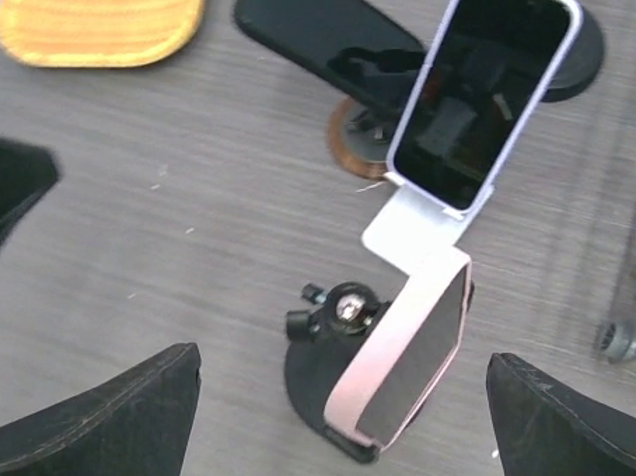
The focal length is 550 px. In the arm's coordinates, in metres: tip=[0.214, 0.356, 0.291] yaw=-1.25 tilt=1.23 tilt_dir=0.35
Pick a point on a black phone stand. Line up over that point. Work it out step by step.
Black phone stand: at (315, 371)
Where the gripper would land: (347, 384)
Offset right in the image: about -0.045 m
Offset up in the image: about 0.058 m
Image right, in the arm's axes = (cos(yaw), sin(yaw)) = (cos(-1.25), sin(-1.25)) = (0.315, -0.949)
Image up, in the arm's axes = (-sin(yaw), cos(yaw)) = (0.949, 0.315)
Move = offset right * image right + offset up * image up = -0.045 * (0.315, -0.949) + 0.058 * (0.949, 0.315) = (0.041, 0.061) m
Goal = tip + move = (0.214, 0.356) + (0.041, 0.061) = (0.255, 0.417) m
Length of the move = sqrt(0.041^2 + 0.061^2) = 0.073 m
Lined up before the move (within 0.02 m)? 0.073 >= 0.02, so no
